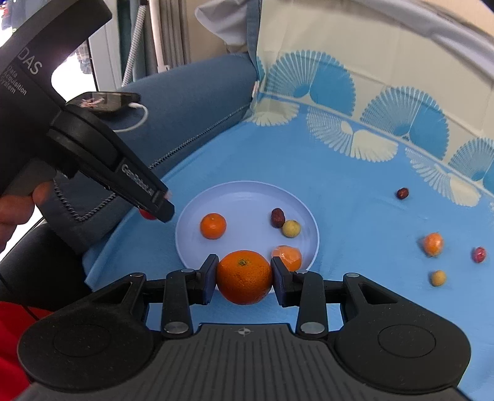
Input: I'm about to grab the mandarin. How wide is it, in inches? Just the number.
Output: 1.5
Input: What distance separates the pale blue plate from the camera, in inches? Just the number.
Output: 14.8
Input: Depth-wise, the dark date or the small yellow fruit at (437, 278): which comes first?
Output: small yellow fruit
